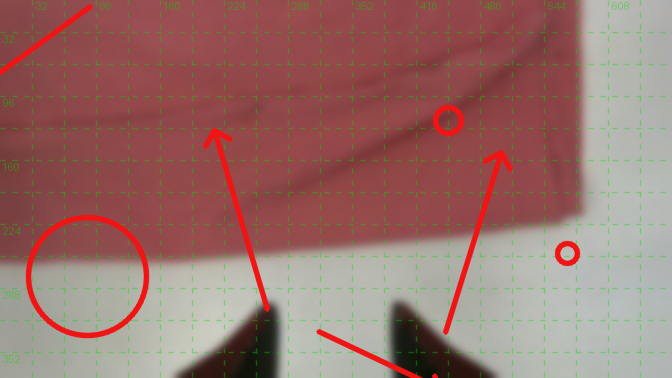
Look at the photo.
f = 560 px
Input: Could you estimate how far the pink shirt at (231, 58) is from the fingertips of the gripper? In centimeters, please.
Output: 24.2 cm
